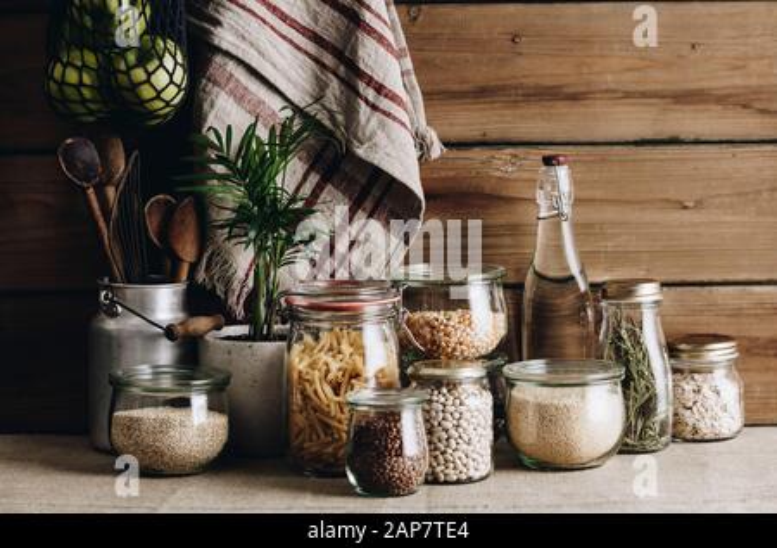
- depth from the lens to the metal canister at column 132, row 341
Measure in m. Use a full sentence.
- In camera coordinates, the metal canister at column 132, row 341 has a depth of 1.656 metres.
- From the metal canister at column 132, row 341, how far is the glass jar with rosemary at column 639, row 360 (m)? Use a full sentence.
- The glass jar with rosemary at column 639, row 360 lies at a distance from the metal canister at column 132, row 341 of about 0.465 metres.
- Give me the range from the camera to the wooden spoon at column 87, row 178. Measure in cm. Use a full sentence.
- Along the camera's viewing axis, the wooden spoon at column 87, row 178 is 164.2 centimetres out.
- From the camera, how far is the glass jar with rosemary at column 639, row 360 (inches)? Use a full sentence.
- The glass jar with rosemary at column 639, row 360 lies at roughly 64.5 inches from the camera.
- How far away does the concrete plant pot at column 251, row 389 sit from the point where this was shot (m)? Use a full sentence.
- In camera coordinates, the concrete plant pot at column 251, row 389 has a depth of 1.630 metres.
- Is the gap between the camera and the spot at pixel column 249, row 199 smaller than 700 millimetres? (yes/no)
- no
